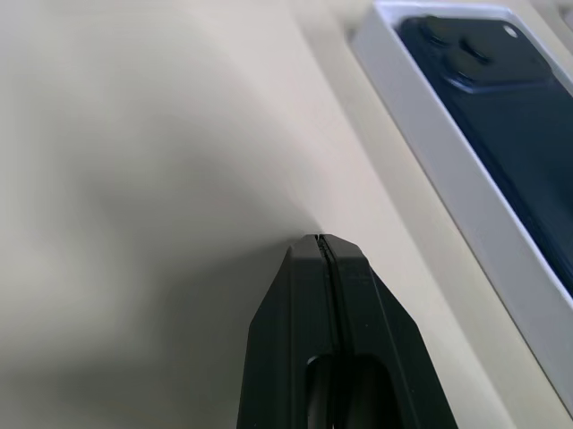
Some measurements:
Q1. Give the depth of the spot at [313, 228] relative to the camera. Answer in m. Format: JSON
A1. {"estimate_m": 0.105}

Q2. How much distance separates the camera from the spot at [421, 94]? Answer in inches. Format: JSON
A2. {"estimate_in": 4.9}

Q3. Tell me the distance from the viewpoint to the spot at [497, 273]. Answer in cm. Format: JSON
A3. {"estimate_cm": 11.6}

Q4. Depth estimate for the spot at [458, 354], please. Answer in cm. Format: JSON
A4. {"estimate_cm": 10.1}

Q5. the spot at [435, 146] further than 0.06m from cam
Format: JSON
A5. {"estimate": true}

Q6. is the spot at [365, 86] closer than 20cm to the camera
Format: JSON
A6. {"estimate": true}

